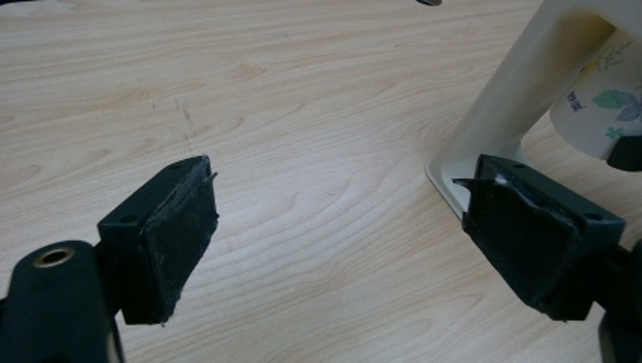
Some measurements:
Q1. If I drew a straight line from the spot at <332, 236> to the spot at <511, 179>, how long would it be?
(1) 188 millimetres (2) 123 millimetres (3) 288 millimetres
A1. 1

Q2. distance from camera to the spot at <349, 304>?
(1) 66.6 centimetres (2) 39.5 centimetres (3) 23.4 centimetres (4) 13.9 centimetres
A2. 3

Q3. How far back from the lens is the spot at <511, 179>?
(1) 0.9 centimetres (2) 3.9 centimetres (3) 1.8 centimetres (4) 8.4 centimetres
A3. 4

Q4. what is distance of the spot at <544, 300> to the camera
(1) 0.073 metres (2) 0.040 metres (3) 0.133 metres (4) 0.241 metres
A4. 1

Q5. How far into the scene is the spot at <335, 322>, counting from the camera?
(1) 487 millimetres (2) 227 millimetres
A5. 2

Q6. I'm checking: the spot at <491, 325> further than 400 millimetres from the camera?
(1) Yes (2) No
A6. 2

